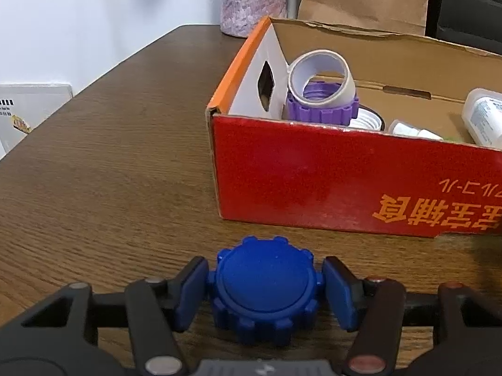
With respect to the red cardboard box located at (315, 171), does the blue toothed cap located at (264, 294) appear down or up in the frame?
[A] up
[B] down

B

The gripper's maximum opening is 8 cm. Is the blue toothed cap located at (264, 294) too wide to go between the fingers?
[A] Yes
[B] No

B

